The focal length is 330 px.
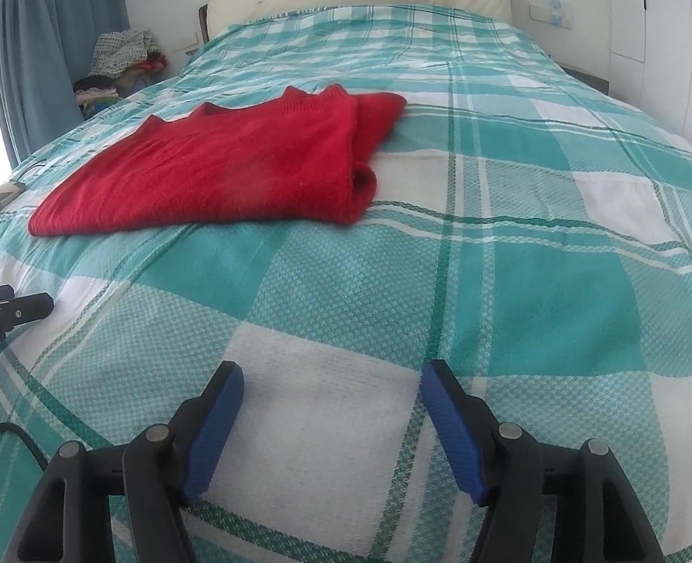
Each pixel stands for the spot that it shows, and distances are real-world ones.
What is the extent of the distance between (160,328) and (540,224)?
20.1 centimetres

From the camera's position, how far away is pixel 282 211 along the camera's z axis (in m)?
0.174

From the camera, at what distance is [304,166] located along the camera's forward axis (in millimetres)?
191

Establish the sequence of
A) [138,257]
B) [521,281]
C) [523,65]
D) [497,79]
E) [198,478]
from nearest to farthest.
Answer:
1. [198,478]
2. [521,281]
3. [138,257]
4. [497,79]
5. [523,65]

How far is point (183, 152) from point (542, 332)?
0.310 metres

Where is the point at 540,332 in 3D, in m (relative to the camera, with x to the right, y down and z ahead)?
(0.075, 0.019, 0.110)

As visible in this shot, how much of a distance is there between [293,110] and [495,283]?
0.283 m

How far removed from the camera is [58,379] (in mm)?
103

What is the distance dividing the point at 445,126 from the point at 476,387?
24.0cm

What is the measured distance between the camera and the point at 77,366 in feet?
0.358

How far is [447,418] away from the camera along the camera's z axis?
0.267ft

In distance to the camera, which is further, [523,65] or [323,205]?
[523,65]

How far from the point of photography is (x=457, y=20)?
100.6 cm

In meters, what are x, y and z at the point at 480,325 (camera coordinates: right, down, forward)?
(0.051, 0.016, 0.116)

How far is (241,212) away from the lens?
0.178 m

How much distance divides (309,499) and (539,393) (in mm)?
80

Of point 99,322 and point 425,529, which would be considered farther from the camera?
point 99,322

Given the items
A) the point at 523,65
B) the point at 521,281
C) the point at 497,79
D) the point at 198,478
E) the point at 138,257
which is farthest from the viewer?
the point at 523,65

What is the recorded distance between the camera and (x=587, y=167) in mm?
193

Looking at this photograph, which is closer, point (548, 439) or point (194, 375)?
point (548, 439)

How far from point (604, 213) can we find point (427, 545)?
210 mm

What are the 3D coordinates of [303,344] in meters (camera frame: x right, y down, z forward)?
(-0.015, 0.023, 0.116)

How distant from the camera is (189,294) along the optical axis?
0.460 feet
